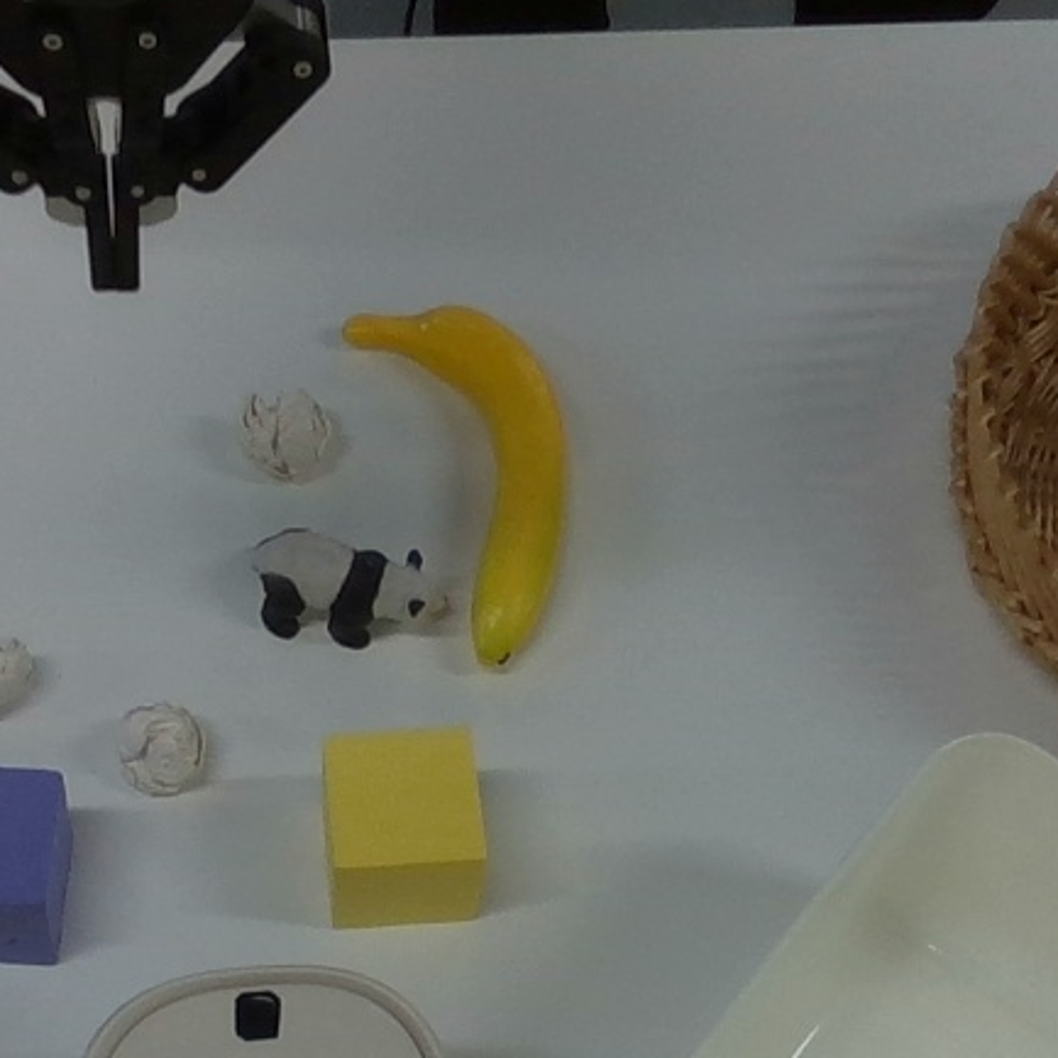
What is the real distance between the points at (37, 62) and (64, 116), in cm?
2.1
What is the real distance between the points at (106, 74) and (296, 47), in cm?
5.3
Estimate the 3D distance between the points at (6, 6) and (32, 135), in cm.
5.5
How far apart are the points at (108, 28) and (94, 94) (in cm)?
2.3
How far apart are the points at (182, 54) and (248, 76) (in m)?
0.024
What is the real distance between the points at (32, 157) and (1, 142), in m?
0.014
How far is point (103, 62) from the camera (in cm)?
59.7
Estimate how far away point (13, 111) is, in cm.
63.2
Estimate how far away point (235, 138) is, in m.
0.621
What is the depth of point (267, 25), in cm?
59.8
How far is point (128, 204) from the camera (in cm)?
64.3
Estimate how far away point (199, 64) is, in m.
0.600
